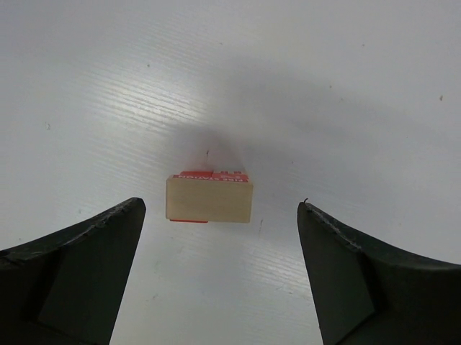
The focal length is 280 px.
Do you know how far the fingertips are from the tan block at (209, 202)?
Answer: about 4.6 cm
